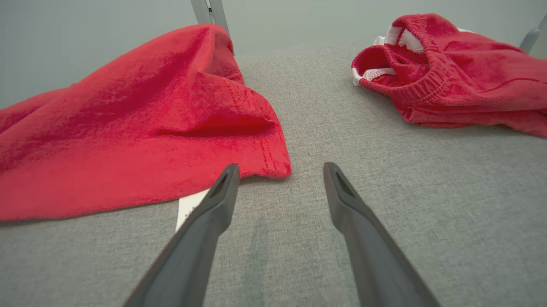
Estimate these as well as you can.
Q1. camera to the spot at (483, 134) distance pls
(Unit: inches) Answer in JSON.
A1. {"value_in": 6.3}

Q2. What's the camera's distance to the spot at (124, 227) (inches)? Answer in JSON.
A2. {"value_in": 5.6}

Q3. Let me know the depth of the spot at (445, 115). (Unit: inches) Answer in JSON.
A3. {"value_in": 6.2}

